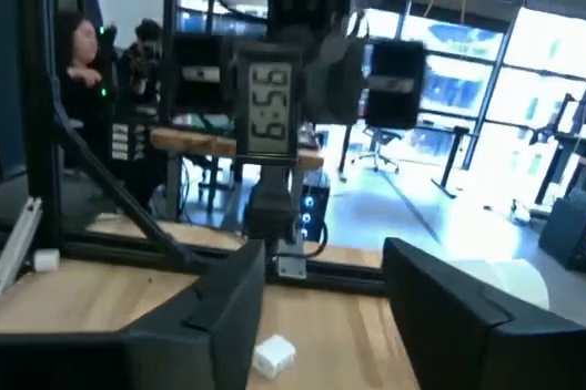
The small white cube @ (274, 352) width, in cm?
It measures about 5.2cm.
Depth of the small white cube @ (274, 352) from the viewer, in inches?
I'd estimate 17.8in.
